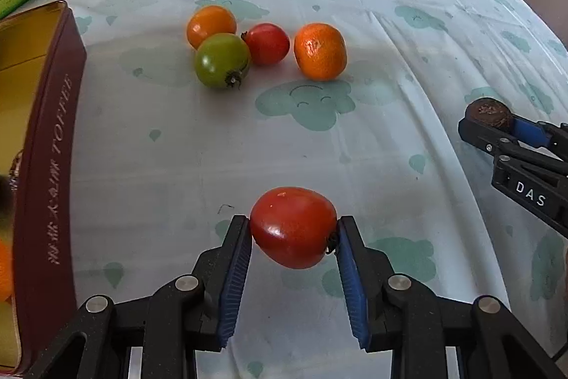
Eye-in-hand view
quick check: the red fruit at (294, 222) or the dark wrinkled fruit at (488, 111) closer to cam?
The red fruit is nearer the lens.
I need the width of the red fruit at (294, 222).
Just about 0.031 m.
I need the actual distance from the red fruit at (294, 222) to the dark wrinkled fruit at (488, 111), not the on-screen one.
0.182 m or so.
